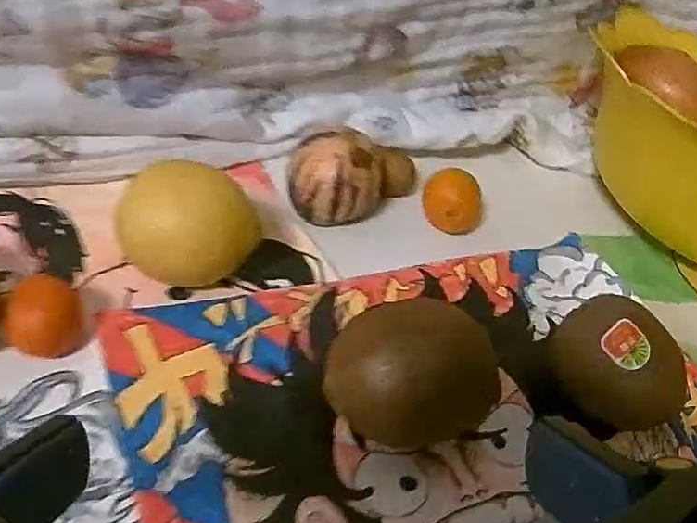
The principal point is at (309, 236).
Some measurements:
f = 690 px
Operator: Give me the signed offset of the yellow lemon from the camera along each of the axes x right, y down, z forward, in centimetres.
Robot: (-5.1, -1.5, 28.4)
Operator: Give the position of the striped melon in the camera frame (x right, y down, z forward), in centimetres.
Robot: (1.4, -3.9, 33.8)
